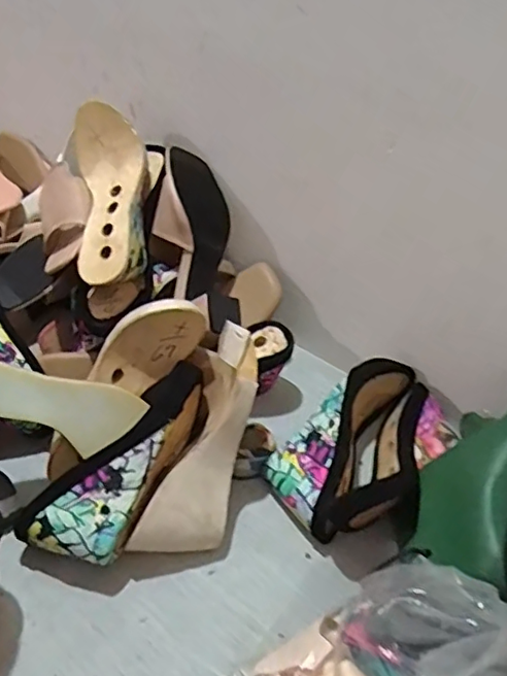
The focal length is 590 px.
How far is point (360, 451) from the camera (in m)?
0.60
